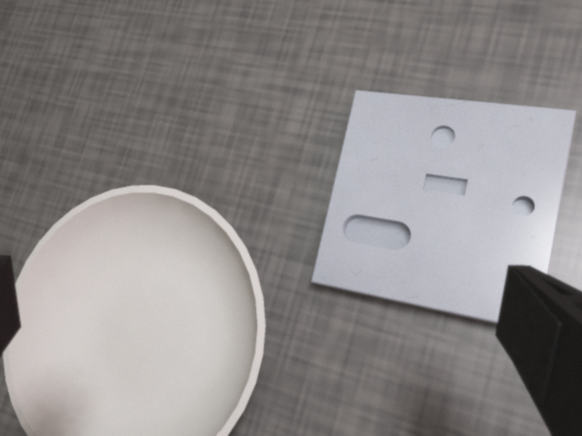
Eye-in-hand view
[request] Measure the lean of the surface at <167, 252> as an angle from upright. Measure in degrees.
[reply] 66
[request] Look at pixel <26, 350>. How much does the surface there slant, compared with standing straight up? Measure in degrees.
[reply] 33
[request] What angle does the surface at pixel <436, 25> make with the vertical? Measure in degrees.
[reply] 90
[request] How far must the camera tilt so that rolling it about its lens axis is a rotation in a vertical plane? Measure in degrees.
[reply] 68
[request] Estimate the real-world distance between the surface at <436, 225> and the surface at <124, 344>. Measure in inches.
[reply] 6
